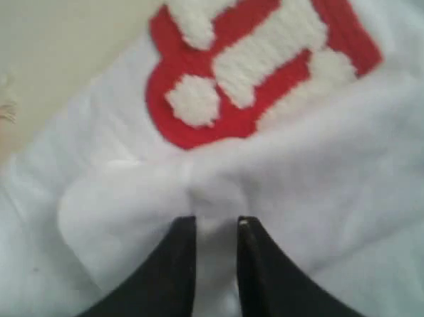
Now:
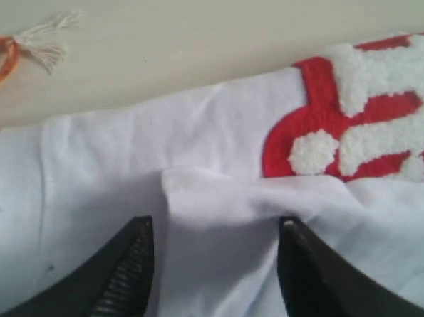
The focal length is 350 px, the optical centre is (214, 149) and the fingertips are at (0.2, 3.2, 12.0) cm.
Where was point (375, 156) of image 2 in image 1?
[264, 74]
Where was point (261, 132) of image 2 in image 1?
[138, 104]
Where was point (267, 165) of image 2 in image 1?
[160, 131]
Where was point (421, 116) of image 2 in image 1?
[289, 7]
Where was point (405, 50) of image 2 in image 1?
out of view
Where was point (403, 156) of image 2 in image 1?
[303, 58]
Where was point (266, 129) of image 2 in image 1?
[140, 99]
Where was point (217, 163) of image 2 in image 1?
[121, 147]
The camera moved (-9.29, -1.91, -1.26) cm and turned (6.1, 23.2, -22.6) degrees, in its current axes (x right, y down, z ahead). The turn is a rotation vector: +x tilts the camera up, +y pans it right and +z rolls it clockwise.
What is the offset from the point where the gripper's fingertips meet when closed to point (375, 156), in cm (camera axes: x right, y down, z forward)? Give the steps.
Same point in image 1: (264, 74)
Lens distortion: small
Corrected for the turn = (264, 74) rotated by (-6.1, -23.2, 22.6) degrees = (142, 108)
Disparity in x = 142 − 375 = -233 px
Pixels from centre = 142 − 214 = -72 px
Depth = (focal length × move right − pixels from centre × move ahead) / disparity = (350 × (-9.29) − (-72) × (-1.26)) / (-233) = (-3251.5 − 90.72) / (-233) = -3342.22 / (-233) = 14.3 cm
Right of the camera = (x − centre x) × depth / focal length = (375 − 214) × 14.3 / 350 = 6.6 cm
Down from the camera = (y − centre y) × depth / focal length = (156 − 149) × 14.3 / 350 = 0.3 cm
Offset = (right, down, depth) − fingertips = (6.6, 0.3, 14.3) − (0.2, 3.2, 12.0) = (6.4, -2.9, 2.3) cm
If I closed now, would that point be between the fingertips? no
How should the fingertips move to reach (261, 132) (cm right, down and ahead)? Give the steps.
Same point in image 1: (138, 104)
Lens distortion: small
Corrected for the turn = (138, 104) rotated by (-6.1, -23.2, 22.6) degrees = (-7, 75)
Disparity in x = -7 − 261 = -268 px
Pixels from centre = -7 − 214 = -221 px
Depth = (focal length × move right − pixels from centre × move ahead) / disparity = (350 × (-9.29) − (-221) × (-1.26)) / (-268) = (-3251.5 − 278.46) / (-268) = -3529.96 / (-268) = 13.2 cm
Right of the camera = (x − centre x) × depth / focal length = (261 − 214) × 13.2 / 350 = 1.8 cm
Down from the camera = (y − centre y) × depth / focal length = (132 − 149) × 13.2 / 350 = -0.6 cm
Offset = (right, down, depth) − fingertips = (1.8, -0.6, 13.2) − (0.2, 3.2, 12.0) = (1.6, -3.8, 1.2) cm
If I closed now, would that point be between the fingertips? no
